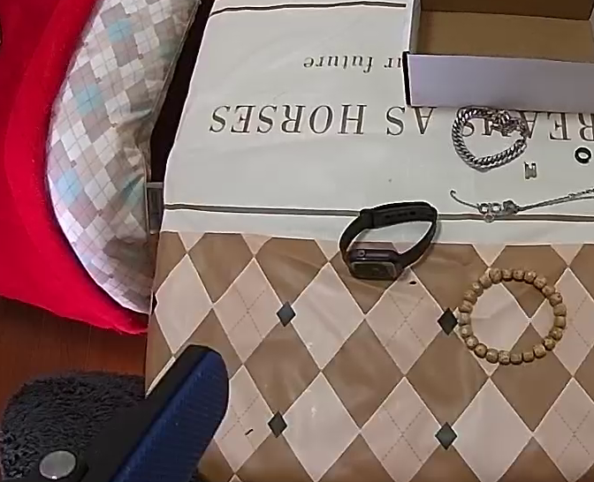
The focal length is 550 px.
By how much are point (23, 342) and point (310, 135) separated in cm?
87.7

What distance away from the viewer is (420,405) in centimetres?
36.4

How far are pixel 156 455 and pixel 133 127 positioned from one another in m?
0.502

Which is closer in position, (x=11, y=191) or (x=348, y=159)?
(x=348, y=159)

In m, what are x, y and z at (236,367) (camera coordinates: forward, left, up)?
(0.407, 0.049, -0.096)

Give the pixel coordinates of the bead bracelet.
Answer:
[513,317]

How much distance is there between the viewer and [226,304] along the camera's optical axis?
1.397ft

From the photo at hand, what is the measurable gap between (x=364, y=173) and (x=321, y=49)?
0.468ft

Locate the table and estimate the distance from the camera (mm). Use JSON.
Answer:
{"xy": [359, 384], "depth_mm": 380}

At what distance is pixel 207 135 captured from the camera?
488 mm

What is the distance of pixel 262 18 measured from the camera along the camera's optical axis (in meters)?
0.529

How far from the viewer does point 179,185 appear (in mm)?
475

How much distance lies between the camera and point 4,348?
3.382 feet

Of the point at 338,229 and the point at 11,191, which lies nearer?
the point at 338,229

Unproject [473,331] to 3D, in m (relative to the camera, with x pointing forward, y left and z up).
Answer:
(0.372, -0.124, -0.067)

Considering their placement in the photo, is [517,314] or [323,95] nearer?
[517,314]

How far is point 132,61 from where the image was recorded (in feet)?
1.808

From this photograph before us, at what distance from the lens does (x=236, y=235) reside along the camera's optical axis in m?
0.443

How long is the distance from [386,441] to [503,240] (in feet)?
0.573
